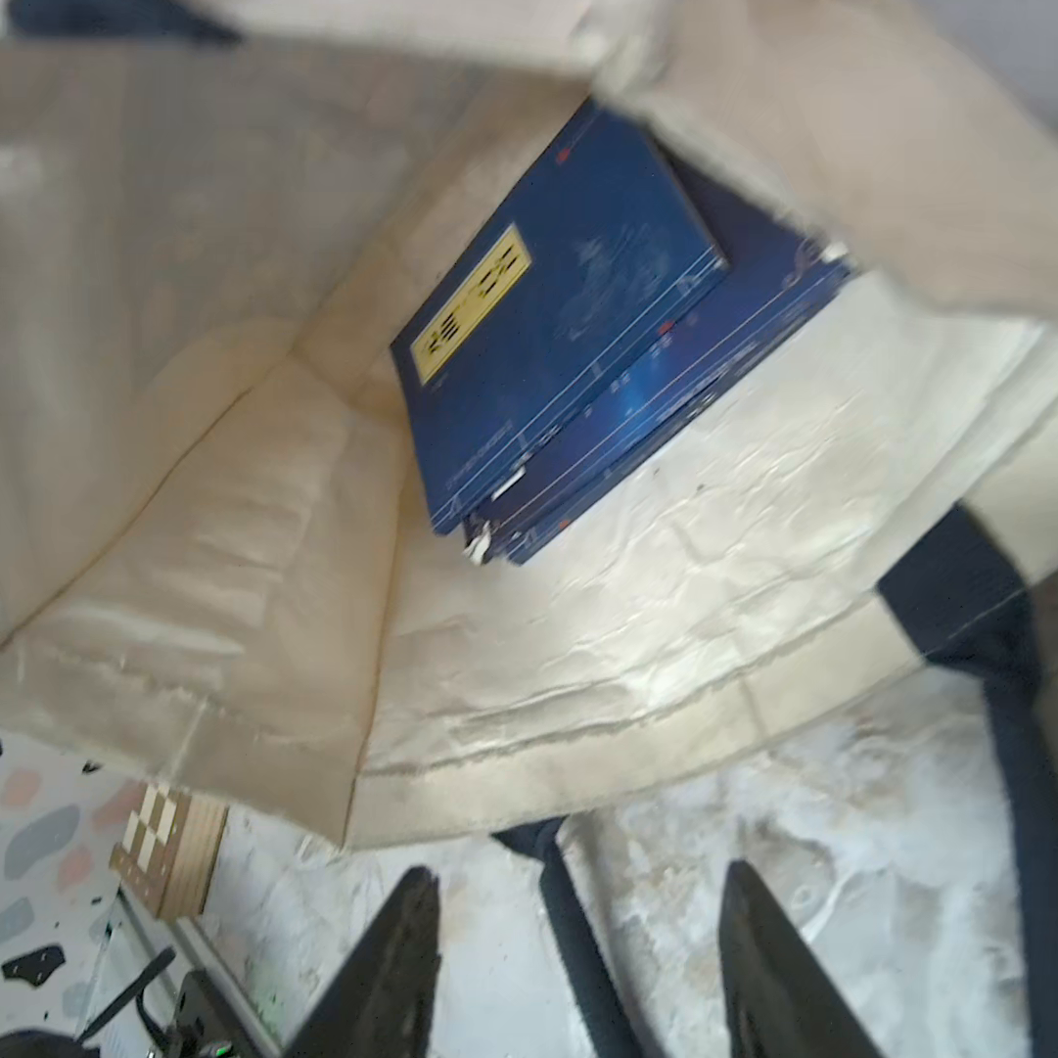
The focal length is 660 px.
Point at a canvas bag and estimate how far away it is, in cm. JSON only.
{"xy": [190, 595], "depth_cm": 25.6}
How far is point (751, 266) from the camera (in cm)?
25.3
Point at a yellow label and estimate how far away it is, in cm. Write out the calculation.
Location: (489, 281)
Endpoints: (416, 367), (523, 242)
Apparent size = √((523 - 416)² + (367 - 242)²) = 165 px
Real size ≈ 8.5 cm
Distance from the camera = focal length · real size / apparent size = 660 · 8.5 / 165 = 34.0 cm
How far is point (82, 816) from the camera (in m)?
0.587
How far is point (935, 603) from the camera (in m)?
0.188
